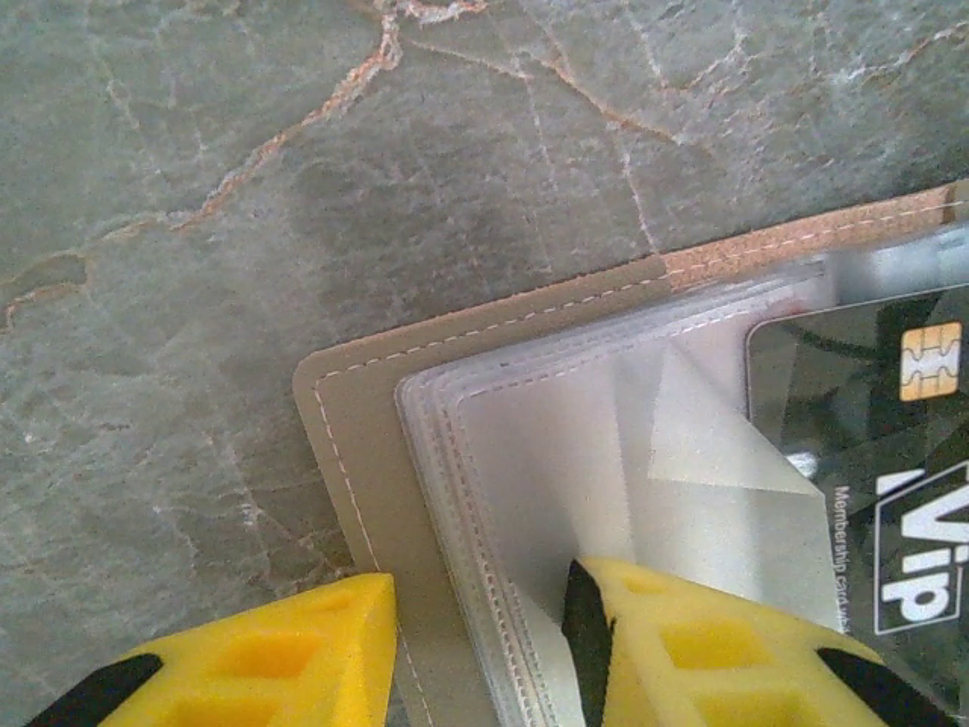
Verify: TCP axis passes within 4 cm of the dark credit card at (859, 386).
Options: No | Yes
No
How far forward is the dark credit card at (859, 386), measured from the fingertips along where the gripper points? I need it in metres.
0.009 m
